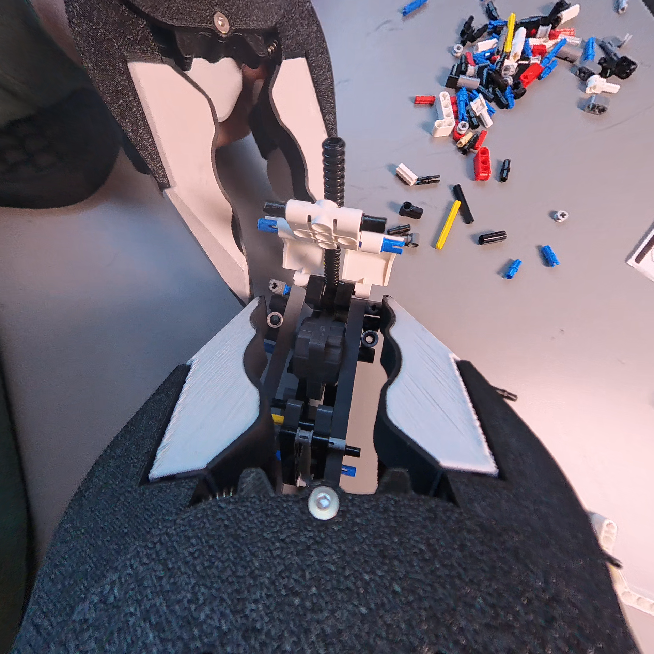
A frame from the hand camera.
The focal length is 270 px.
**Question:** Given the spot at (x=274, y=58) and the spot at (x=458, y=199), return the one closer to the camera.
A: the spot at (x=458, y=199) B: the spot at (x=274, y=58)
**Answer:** B

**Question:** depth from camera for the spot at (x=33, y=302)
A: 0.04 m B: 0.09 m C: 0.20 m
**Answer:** C

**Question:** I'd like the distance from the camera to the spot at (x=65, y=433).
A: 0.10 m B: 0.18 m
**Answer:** B

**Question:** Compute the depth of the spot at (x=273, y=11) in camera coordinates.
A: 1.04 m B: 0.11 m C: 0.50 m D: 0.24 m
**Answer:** B

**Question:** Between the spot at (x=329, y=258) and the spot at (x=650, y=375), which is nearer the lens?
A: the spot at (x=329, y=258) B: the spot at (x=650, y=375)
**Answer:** A

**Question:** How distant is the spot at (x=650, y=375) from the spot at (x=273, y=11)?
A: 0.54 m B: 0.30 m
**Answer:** B

